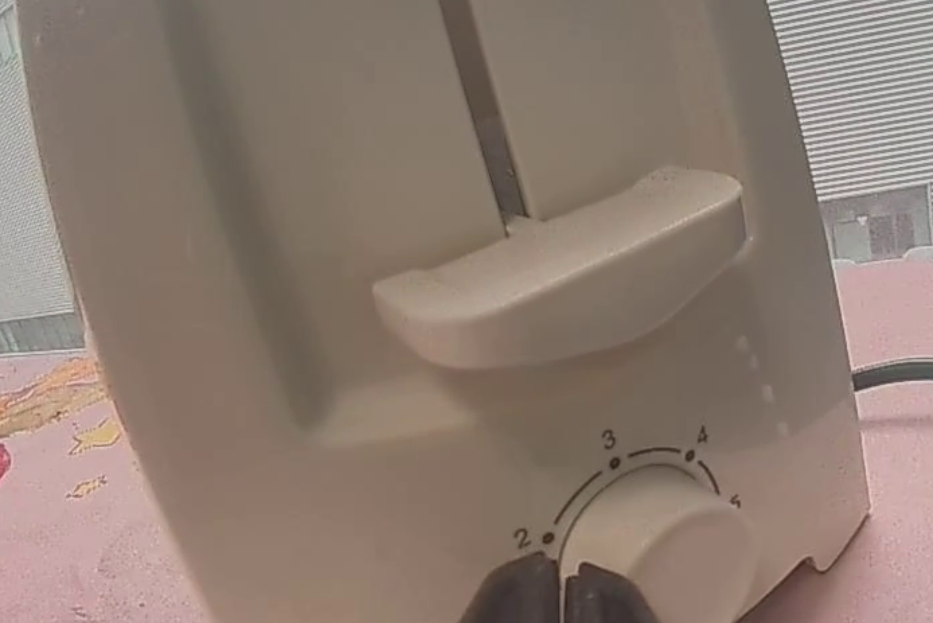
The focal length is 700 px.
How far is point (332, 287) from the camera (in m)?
0.09
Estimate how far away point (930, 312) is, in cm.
23.4
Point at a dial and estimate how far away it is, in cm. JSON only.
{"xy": [650, 528], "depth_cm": 9.2}
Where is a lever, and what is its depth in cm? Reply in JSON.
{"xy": [566, 261], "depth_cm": 8.2}
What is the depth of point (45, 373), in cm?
41.5
